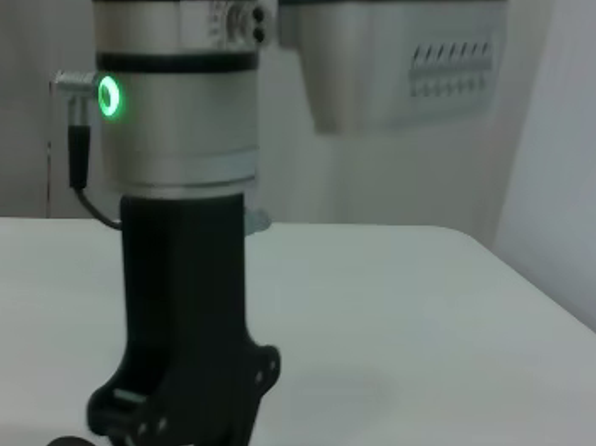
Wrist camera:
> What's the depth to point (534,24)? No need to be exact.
About 0.92 meters.
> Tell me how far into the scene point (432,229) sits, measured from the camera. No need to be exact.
About 0.88 meters.
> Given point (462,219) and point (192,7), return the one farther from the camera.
Point (462,219).
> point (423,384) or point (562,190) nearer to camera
Point (423,384).
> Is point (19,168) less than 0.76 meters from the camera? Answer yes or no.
No.
